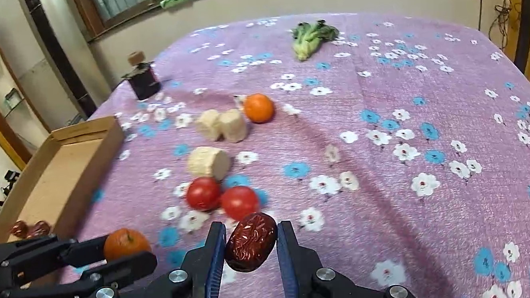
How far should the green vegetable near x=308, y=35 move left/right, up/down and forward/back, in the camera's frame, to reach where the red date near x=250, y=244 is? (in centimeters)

Left 10.7cm, then down 27.5cm, then back 28.8cm.

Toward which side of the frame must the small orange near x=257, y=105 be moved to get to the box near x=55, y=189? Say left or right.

Left.

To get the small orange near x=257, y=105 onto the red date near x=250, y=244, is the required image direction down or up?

Down.

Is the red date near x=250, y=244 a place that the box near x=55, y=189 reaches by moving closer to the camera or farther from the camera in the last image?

Closer.

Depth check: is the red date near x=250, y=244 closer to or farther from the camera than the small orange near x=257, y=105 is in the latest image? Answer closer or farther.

Closer.

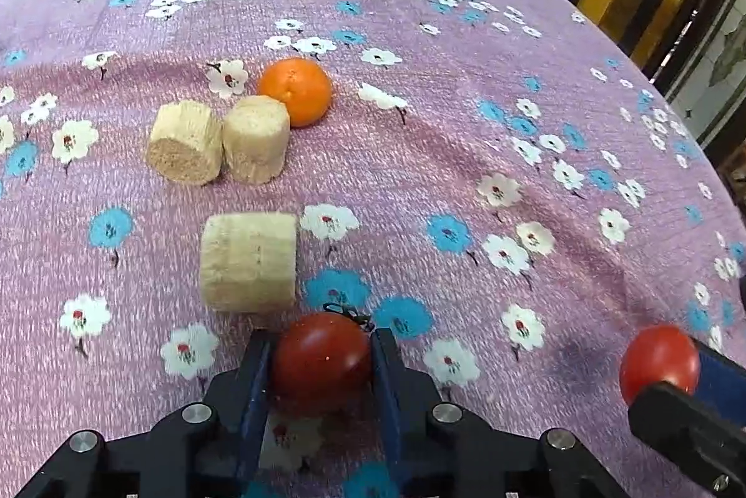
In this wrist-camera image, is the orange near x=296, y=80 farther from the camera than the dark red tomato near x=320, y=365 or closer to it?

Farther.

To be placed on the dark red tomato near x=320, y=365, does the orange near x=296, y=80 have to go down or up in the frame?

Down.

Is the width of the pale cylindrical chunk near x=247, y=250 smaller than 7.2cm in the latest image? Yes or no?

Yes.

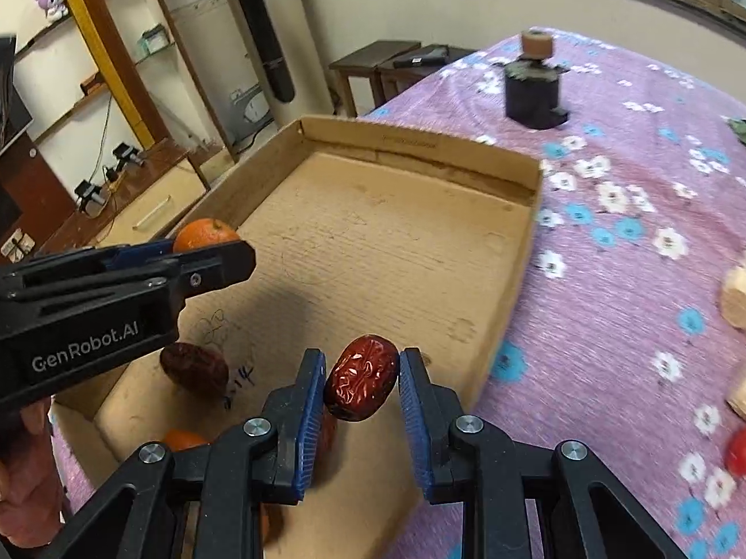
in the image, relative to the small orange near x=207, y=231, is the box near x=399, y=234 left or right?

Right.

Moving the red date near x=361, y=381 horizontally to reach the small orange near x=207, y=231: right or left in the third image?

Left.

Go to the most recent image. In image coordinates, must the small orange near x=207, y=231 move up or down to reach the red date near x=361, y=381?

Down.

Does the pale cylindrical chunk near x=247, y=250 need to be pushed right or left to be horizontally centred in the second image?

Right.

